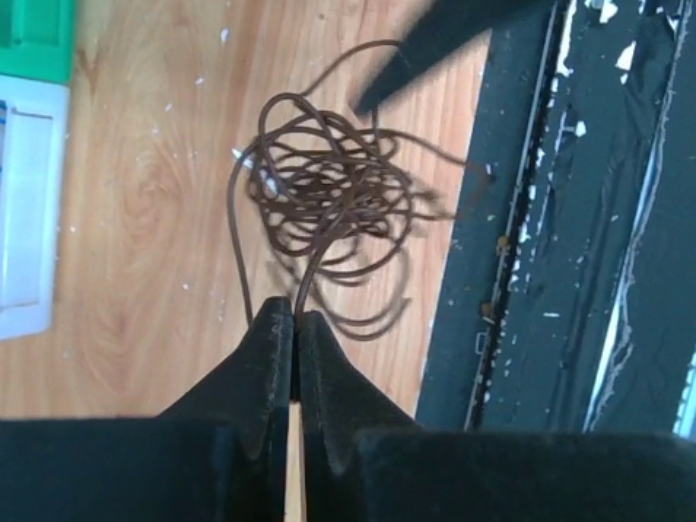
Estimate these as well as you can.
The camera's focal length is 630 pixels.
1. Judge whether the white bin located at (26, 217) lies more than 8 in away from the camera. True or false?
true
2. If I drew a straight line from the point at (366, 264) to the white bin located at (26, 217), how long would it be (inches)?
6.9 in
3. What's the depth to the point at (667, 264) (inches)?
14.6 in
